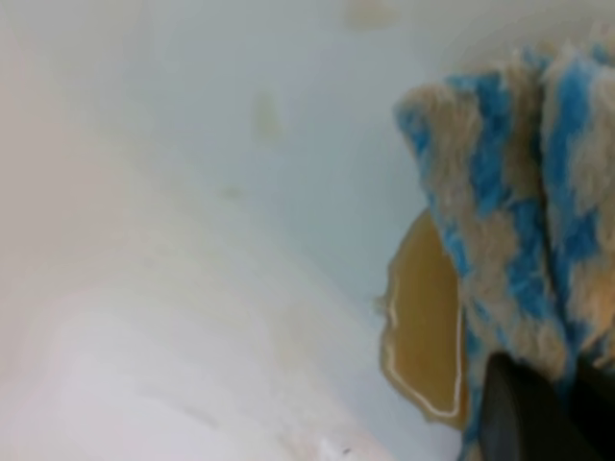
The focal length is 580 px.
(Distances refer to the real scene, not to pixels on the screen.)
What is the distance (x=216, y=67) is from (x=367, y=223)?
2.21 inches

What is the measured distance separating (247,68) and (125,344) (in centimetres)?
8.8

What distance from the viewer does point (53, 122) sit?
0.557 ft

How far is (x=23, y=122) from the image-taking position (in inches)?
6.78

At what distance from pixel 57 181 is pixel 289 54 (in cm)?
7.9

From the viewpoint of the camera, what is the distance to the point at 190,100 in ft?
0.509

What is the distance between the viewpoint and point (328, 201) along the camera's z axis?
0.148 meters

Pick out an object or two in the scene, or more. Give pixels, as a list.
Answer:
- coffee stains (423, 331)

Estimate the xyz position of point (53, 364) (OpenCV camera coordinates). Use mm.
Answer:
(-77, 37, 185)

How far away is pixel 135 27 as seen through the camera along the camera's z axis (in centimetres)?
15.7

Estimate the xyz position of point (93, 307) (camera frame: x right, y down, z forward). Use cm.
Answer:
(-6.1, 1.8, 17.6)

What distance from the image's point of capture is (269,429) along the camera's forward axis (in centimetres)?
16.4

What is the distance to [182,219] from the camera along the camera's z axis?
0.531 feet

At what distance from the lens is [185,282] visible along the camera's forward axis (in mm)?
165

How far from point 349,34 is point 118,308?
10.1 centimetres

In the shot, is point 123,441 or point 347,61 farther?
point 123,441
